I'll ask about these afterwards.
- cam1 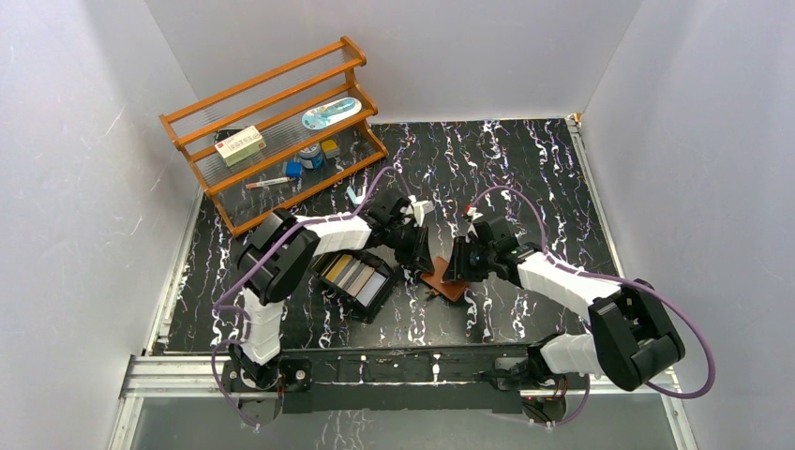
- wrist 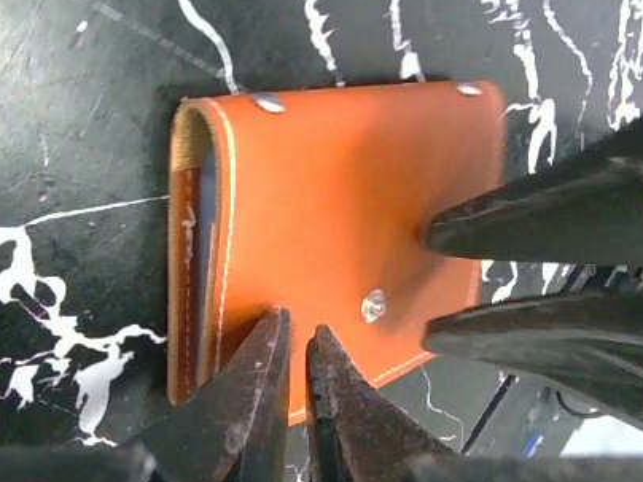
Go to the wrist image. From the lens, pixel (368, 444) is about 78 mm away.
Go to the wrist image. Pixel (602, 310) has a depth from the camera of 135 mm.
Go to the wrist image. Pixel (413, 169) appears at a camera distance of 173 mm.
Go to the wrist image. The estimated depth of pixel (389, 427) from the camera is 85 mm.
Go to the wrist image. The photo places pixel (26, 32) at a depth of 108 mm.
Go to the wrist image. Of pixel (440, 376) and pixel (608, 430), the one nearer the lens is pixel (440, 376).
